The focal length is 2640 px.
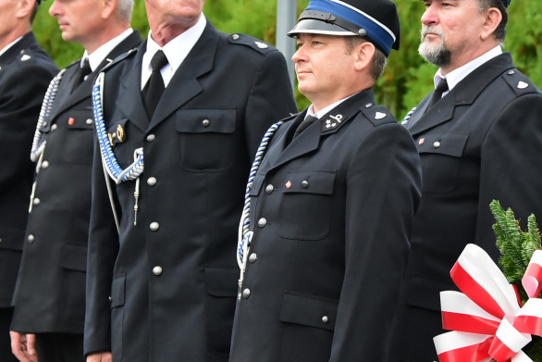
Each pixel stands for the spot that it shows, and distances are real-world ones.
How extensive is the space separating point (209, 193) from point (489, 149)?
0.96 metres

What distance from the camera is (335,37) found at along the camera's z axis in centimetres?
817

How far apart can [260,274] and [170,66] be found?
1.56 m

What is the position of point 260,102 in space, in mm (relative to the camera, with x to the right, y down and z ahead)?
(-37, -271, 9100)

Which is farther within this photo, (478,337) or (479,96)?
(479,96)

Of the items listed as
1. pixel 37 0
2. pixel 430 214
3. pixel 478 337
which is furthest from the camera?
pixel 37 0

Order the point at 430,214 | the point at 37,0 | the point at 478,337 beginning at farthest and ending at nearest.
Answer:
the point at 37,0 → the point at 430,214 → the point at 478,337

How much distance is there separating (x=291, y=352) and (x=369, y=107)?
2.79 feet

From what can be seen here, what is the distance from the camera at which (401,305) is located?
29.4 feet

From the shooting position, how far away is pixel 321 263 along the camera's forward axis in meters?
7.80

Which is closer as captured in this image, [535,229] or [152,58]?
[535,229]

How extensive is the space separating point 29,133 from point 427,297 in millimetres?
3083

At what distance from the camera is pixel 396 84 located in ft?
50.2

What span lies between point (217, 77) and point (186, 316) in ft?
2.97

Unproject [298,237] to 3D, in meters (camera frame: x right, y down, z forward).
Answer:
(0.08, 0.17, 7.84)

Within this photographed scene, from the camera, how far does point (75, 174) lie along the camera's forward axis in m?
10.5

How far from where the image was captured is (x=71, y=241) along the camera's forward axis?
34.1 ft

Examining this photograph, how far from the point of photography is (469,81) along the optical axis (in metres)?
9.48

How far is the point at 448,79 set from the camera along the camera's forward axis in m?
9.67

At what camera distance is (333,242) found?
7.81 metres

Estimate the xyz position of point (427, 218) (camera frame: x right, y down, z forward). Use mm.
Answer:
(540, 130, 9081)

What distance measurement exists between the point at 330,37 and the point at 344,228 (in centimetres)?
68

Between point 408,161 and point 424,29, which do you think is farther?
point 424,29
